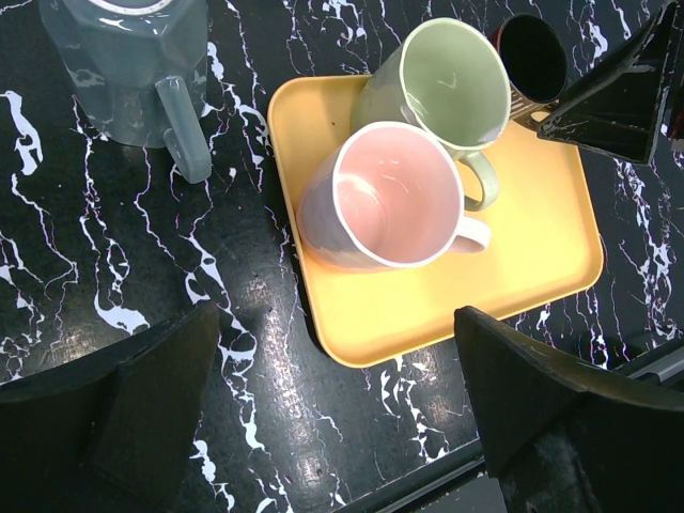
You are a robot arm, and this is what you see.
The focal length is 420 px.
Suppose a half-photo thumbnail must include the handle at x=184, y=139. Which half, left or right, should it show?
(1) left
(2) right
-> 1
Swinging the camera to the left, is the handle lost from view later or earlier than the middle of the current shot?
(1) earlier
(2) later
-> 2
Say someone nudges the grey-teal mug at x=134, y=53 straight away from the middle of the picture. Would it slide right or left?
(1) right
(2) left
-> 2
